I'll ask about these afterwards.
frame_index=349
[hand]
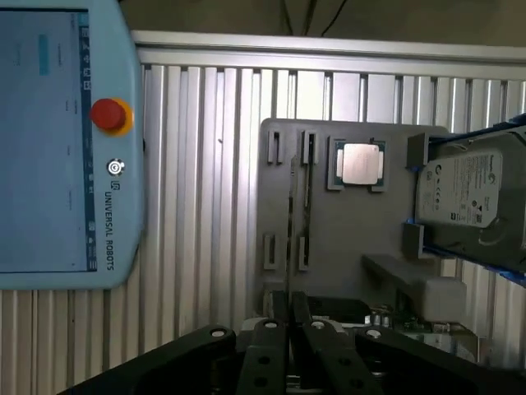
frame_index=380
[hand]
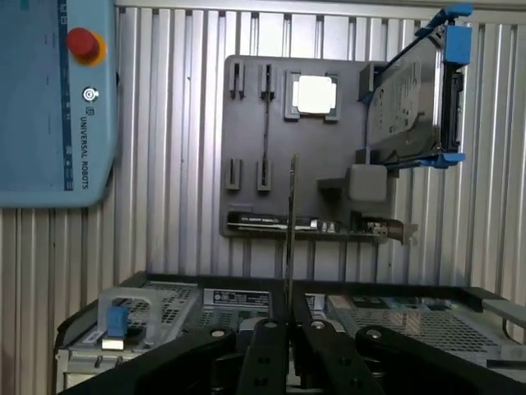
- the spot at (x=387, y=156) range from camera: 32.5 cm
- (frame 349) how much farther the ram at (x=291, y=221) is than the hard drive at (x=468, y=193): 8.4 cm
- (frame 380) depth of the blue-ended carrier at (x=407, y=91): 28.5 cm
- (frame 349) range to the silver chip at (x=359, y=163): 33.9 cm
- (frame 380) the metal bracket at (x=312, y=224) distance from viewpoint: 31.9 cm
